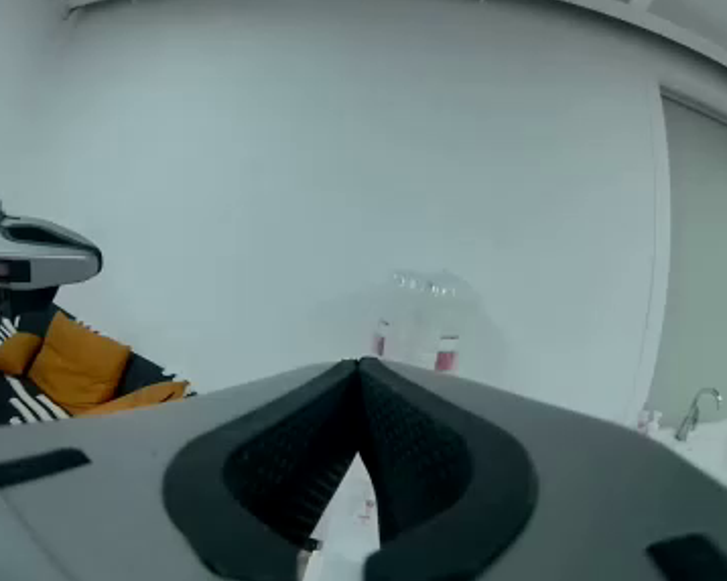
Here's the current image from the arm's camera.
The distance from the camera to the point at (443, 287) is 77.9 centimetres.
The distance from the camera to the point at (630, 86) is 89.4 centimetres.
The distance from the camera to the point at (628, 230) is 96.1 centimetres.
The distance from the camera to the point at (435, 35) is 97.4 centimetres.
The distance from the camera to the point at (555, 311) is 102.0 centimetres.
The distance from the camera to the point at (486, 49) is 95.9 centimetres.
